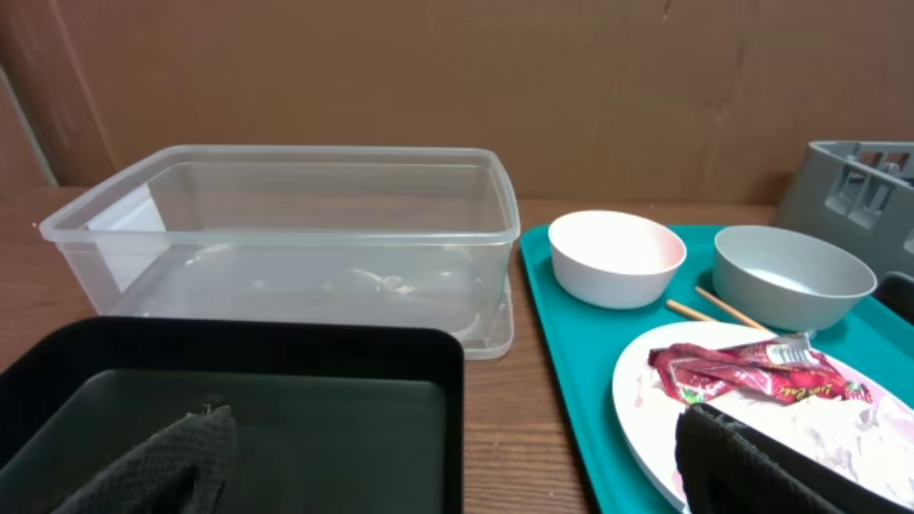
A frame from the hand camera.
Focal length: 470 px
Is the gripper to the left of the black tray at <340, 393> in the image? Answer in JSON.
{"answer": false}
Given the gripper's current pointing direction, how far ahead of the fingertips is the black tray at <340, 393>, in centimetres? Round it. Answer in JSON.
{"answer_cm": 17}
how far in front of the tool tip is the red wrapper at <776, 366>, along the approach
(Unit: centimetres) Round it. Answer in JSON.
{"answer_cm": 17}
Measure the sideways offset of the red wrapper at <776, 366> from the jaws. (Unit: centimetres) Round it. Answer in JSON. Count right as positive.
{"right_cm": 21}
